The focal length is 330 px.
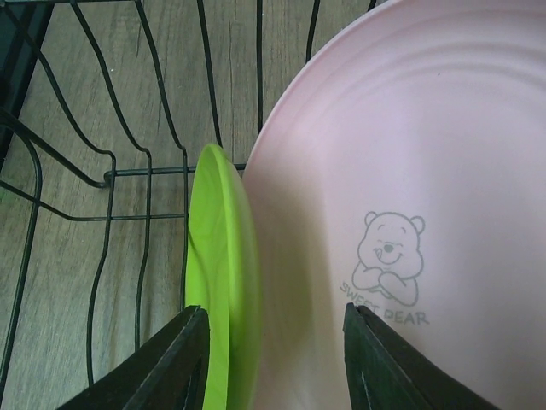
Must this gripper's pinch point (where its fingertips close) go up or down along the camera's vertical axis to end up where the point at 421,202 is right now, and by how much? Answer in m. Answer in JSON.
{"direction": "up", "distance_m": 0.036}

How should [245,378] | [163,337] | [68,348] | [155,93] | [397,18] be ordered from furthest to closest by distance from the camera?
[155,93]
[68,348]
[397,18]
[245,378]
[163,337]

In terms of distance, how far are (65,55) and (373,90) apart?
297mm

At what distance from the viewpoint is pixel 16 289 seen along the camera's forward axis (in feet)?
0.758

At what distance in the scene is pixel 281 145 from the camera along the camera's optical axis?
182 mm

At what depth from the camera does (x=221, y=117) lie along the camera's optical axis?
0.289 meters

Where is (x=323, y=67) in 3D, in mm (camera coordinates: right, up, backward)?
(24, 63, -152)

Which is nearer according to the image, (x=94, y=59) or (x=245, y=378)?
(x=245, y=378)

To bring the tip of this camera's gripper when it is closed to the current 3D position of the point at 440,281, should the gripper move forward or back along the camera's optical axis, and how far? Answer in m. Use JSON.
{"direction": "forward", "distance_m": 0.025}

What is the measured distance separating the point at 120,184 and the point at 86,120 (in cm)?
7.0

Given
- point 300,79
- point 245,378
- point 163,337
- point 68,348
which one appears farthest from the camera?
point 68,348

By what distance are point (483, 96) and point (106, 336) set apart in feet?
0.818

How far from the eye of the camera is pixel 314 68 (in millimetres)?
155

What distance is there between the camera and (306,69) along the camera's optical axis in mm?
157

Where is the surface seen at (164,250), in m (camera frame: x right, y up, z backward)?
(-0.079, -0.034, -0.246)

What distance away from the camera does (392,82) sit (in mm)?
139

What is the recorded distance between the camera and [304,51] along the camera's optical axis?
0.321 m

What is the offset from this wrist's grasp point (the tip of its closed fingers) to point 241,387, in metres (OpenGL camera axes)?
(-0.010, -0.020, -0.003)

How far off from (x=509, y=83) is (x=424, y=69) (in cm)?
3.1

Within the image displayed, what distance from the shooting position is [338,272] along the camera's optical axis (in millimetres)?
157

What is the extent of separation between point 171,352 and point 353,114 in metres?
0.127

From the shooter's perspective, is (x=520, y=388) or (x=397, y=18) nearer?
(x=520, y=388)

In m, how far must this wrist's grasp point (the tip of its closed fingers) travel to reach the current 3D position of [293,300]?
0.082

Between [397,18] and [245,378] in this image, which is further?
[397,18]

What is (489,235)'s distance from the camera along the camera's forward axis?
11.1cm

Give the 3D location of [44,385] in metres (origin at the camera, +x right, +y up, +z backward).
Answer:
(-0.145, -0.116, -0.211)
